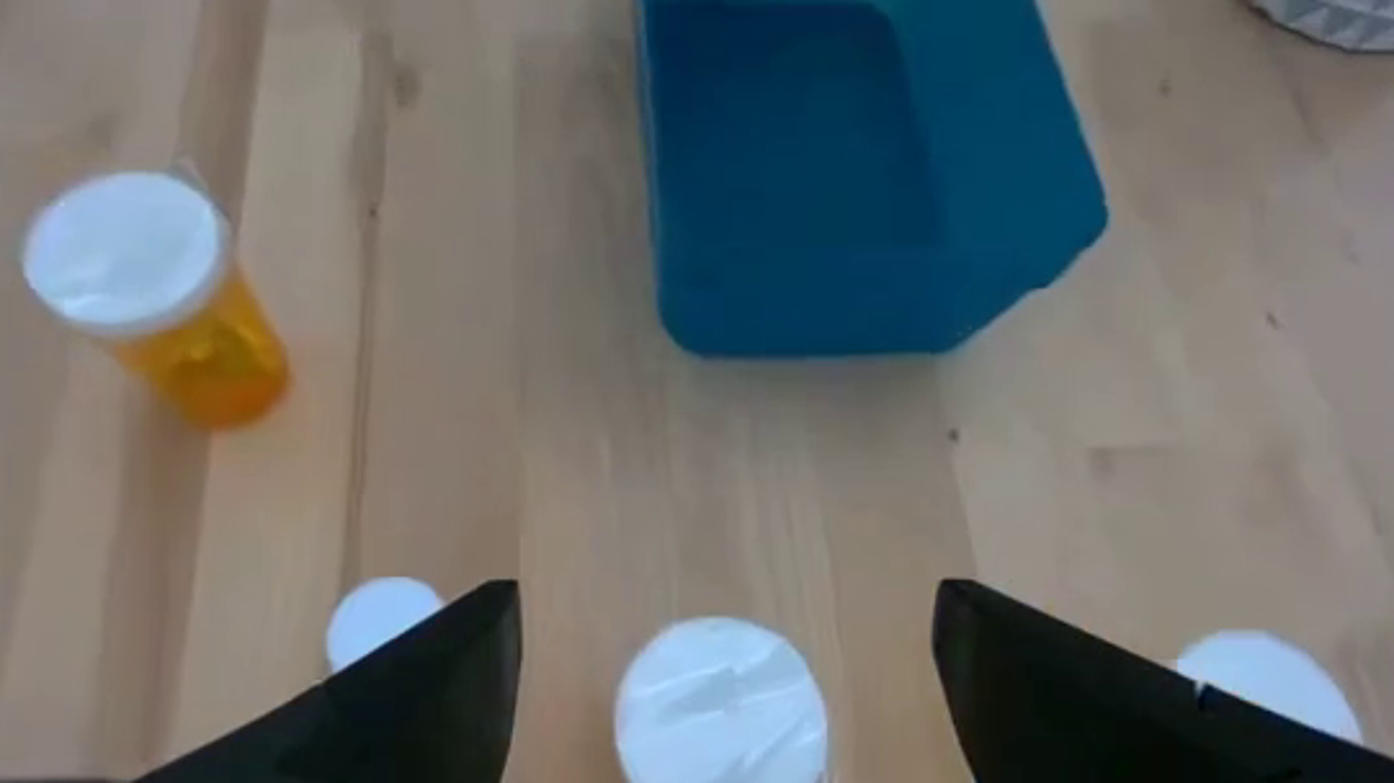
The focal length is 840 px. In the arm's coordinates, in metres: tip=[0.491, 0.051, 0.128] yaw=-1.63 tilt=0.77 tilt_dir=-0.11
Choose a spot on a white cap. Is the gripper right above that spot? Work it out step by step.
White cap: at (720, 730)
Spot straight below the gripper: (679, 689)
Offset right in the image: about 0.007 m
Offset up in the image: about -0.008 m
Image right, in the arm's axes = (cos(yaw), sin(yaw)) = (cos(-1.63), sin(-1.63)) = (-0.059, -0.998)
Image up, in the arm's axes = (-sin(yaw), cos(yaw)) = (0.998, -0.059)
Move = offset right * image right + offset up * image up = 0.007 * (-0.059, -0.998) + (-0.008) * (0.998, -0.059) = (-0.008, -0.007) m
New position = tip + move = (0.491, 0.051) + (-0.008, -0.007) = (0.483, 0.044) m
Distance to move = sqrt((-0.008)^2 + (-0.007)^2) = 0.011 m
Lined up (within 0.02 m)? 0.011 < 0.02, so yes
